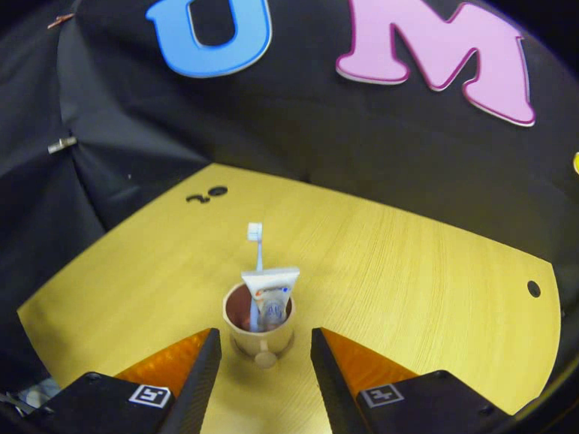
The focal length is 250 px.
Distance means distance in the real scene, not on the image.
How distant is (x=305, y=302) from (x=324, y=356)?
256 millimetres

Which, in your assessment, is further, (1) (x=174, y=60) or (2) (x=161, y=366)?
(1) (x=174, y=60)

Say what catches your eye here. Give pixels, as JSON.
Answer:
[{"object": "cup", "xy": [242, 311]}]

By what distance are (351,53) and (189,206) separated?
520 mm

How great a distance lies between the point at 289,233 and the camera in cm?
49.0

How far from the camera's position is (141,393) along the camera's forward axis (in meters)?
0.05

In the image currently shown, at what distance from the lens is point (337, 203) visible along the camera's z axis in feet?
1.94

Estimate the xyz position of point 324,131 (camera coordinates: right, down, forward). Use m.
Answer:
(0.076, -0.198, 0.467)

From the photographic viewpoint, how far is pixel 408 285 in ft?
1.26

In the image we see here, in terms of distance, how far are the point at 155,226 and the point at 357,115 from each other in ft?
1.64

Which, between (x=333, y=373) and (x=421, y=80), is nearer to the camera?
(x=333, y=373)

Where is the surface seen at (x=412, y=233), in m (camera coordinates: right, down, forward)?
(0.282, 0.040, 0.501)

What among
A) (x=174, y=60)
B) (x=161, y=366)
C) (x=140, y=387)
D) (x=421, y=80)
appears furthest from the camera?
(x=174, y=60)

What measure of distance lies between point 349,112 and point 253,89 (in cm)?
20.1

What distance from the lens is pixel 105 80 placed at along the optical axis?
1.494ft

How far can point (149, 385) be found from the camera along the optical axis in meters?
0.07

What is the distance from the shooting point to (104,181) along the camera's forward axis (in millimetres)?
669

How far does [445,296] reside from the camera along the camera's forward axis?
0.36 m
